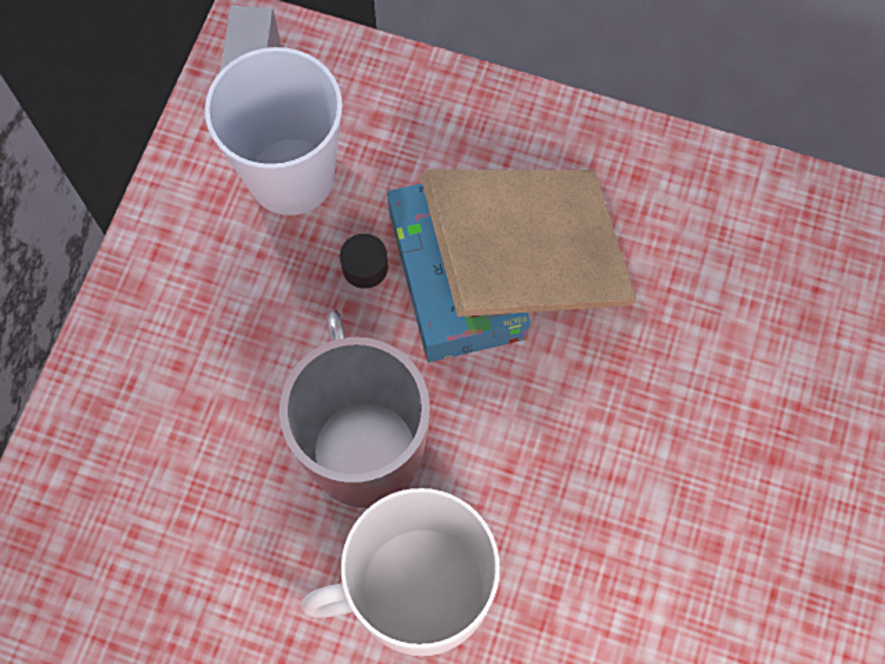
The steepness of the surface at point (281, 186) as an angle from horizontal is 82 deg.
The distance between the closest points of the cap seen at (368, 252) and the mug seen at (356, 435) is 5.2 centimeters.
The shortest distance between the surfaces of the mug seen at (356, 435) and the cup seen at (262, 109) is 9.7 centimeters.
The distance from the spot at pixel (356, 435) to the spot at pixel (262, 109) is 24.4 centimeters.
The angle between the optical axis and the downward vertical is 19 deg.
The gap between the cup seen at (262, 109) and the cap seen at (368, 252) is 4.1 centimeters.
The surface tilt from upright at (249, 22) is 90 deg.
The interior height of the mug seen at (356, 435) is 10.8 centimeters.
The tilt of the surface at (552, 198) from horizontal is 26 deg.
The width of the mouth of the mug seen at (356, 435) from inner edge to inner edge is 8.0 centimeters.
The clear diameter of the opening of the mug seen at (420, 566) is 8.7 centimeters.
